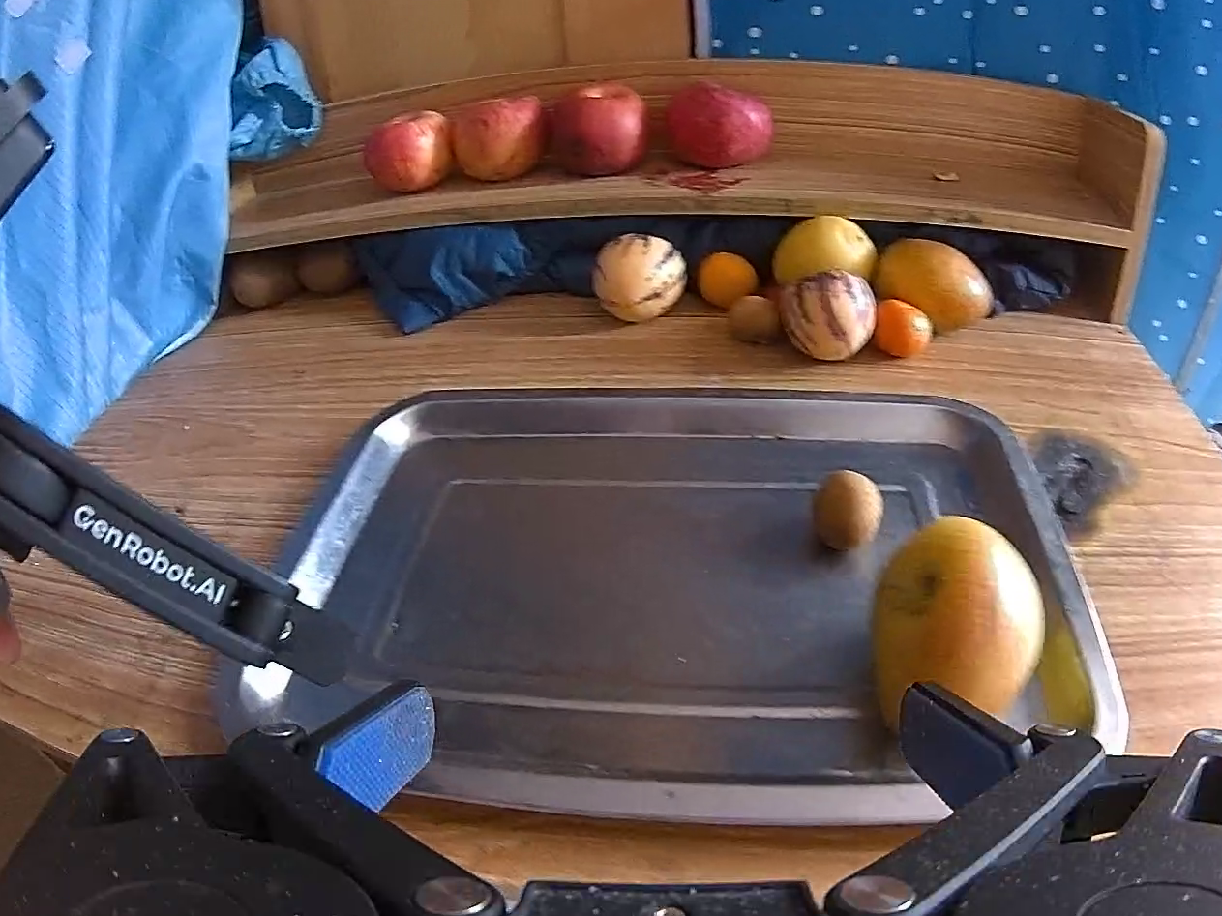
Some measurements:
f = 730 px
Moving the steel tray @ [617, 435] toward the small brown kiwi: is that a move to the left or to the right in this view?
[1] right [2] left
1
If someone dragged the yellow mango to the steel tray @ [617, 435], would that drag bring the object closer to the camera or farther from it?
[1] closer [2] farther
2
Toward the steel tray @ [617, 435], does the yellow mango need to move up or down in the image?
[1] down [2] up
2
